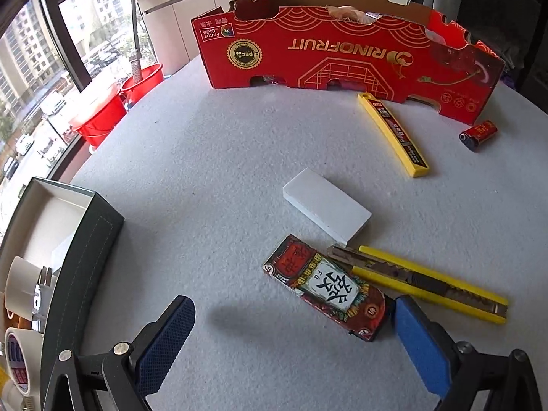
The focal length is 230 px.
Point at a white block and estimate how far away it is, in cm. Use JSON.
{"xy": [327, 204], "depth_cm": 12.8}
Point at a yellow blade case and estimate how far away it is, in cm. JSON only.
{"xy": [394, 135], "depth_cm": 15.4}
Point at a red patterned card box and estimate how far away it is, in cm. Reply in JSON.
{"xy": [329, 287], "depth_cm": 10.7}
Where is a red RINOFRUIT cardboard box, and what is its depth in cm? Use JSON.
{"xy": [348, 51], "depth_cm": 15.2}
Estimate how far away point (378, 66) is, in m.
0.158
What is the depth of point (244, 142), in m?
0.168
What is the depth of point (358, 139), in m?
0.165
